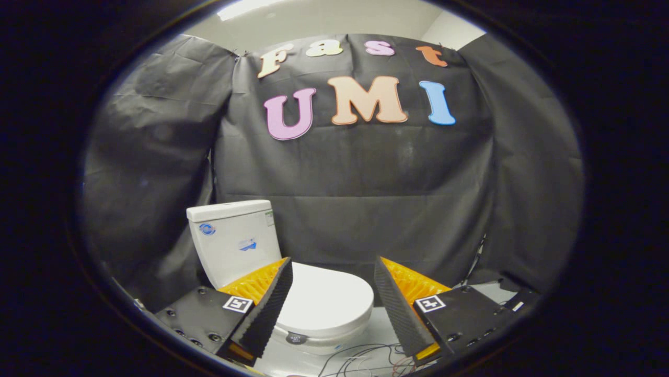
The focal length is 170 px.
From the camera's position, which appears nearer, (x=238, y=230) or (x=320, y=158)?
(x=238, y=230)

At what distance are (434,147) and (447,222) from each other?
0.403 metres

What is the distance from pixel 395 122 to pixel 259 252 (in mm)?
829

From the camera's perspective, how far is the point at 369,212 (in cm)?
75.2

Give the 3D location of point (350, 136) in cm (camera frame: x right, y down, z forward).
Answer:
(5.6, -29.3, 70.9)

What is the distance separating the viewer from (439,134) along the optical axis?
2.091 feet

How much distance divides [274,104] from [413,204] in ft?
2.962

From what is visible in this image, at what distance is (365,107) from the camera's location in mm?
655

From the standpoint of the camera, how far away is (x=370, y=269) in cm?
76.4

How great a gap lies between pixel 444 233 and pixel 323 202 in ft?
1.985

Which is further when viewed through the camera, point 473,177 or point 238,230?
point 473,177

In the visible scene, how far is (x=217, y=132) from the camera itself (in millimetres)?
769

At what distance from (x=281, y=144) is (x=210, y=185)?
0.492 m

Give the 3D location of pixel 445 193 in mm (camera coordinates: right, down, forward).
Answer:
(498, -10, 684)

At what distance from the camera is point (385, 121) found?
655mm

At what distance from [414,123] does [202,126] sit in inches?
42.65

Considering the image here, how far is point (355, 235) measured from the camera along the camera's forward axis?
2.525 feet

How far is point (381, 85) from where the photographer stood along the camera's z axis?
2.032ft

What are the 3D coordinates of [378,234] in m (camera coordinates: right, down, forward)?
(0.186, 0.205, 0.754)

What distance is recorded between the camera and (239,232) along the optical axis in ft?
1.687

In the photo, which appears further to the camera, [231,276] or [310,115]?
[310,115]
